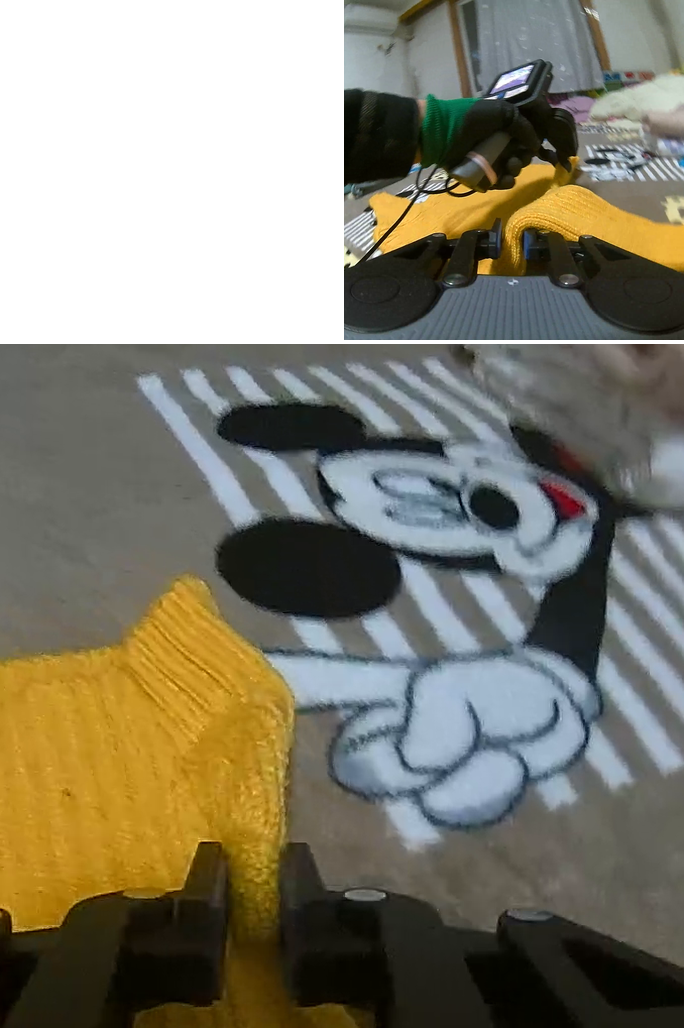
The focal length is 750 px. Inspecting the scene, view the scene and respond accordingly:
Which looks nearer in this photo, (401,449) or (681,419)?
(681,419)

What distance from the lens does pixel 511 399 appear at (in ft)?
1.262

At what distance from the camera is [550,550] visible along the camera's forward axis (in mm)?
302

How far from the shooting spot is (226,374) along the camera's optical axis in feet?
1.228

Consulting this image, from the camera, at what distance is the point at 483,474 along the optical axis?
33.1 cm

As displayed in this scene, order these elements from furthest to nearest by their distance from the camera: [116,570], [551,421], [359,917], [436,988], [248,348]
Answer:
[248,348]
[551,421]
[116,570]
[359,917]
[436,988]

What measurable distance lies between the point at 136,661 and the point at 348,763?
7.1 cm

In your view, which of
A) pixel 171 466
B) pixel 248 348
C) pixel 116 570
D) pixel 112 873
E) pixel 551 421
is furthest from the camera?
pixel 248 348

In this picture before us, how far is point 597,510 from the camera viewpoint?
0.325 m

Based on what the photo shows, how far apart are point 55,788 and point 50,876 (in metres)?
0.027

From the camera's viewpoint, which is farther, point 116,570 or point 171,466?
point 171,466

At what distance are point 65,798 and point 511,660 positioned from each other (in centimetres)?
15.4

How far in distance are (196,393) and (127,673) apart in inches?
7.92

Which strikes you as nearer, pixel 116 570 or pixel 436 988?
pixel 436 988

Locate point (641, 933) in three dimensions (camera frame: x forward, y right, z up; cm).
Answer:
(19.4, 8.6, -6.9)

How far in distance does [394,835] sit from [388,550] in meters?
0.123

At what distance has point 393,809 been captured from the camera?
212mm

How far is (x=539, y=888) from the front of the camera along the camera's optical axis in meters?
0.201

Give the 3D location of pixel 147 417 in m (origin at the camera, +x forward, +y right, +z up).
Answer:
(0.338, -0.091, 0.130)

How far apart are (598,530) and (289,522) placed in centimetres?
13.7

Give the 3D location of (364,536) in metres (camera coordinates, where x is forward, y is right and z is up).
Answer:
(0.290, 0.009, 0.058)

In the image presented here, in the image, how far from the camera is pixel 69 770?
194 mm

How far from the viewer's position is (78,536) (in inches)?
10.77
